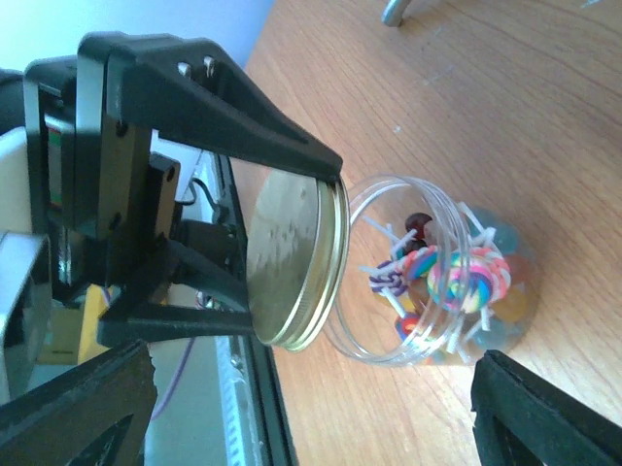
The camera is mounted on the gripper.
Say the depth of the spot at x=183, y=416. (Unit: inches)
About 20.9 inches.
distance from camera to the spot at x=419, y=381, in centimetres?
About 20.6 centimetres.
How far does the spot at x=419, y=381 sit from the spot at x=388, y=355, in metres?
About 0.074 metres.
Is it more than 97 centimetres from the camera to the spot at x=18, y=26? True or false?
False.
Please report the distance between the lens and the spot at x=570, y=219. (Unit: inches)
About 6.2 inches.
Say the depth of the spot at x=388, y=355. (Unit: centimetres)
About 14.7 centimetres.
